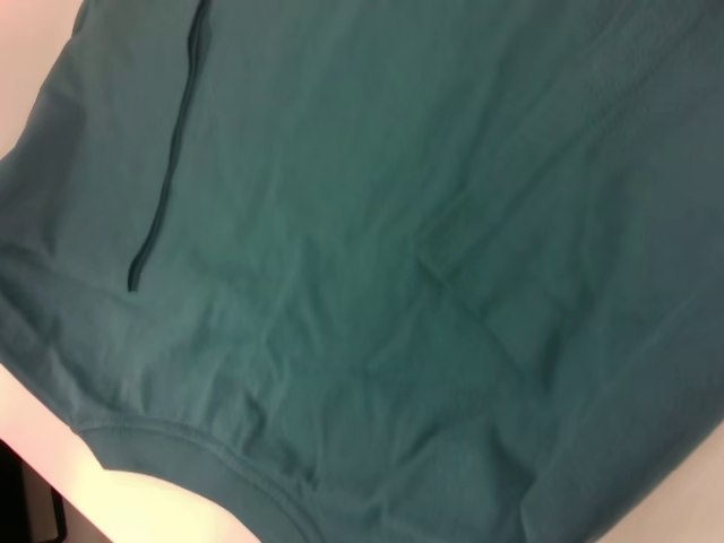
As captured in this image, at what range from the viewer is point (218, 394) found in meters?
0.398

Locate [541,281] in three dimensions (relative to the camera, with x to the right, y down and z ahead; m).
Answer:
(0.075, 0.003, 0.301)

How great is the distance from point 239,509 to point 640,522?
0.212m

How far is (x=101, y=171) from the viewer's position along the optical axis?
0.452 meters

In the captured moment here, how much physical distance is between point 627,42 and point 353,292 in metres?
0.168

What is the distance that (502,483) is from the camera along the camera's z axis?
0.968 ft

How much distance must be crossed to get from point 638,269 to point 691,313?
0.087 feet

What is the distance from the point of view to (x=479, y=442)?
1.037 ft

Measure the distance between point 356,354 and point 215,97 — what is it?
171mm

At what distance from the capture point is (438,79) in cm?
32.3

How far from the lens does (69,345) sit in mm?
460

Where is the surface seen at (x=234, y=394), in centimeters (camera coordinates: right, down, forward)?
(-7.7, 6.9, 39.2)

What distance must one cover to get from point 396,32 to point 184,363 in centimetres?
22.5

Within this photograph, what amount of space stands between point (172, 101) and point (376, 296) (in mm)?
182

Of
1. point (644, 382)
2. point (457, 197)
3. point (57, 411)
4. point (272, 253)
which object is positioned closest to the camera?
point (644, 382)

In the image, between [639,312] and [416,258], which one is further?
[416,258]

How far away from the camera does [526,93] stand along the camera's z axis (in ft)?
1.011

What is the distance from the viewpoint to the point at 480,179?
1.041 ft

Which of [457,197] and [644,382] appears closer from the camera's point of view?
[644,382]

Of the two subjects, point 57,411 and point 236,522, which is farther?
point 57,411

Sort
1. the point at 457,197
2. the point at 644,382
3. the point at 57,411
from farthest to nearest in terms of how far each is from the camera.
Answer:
the point at 57,411 → the point at 457,197 → the point at 644,382

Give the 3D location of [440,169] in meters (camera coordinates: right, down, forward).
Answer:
(0.034, -0.050, 0.325)

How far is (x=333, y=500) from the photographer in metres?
0.357
